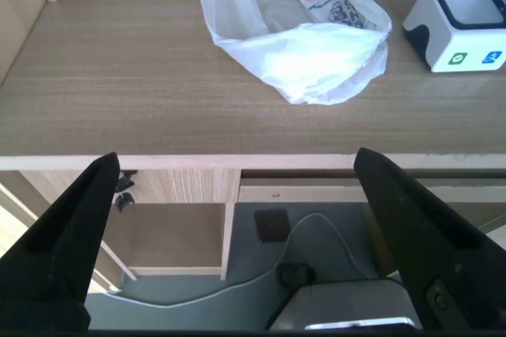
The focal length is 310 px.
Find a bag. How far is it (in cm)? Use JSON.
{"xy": [301, 47], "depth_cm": 34.5}
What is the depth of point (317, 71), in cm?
35.8
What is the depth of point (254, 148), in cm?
35.7
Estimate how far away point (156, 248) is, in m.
0.909
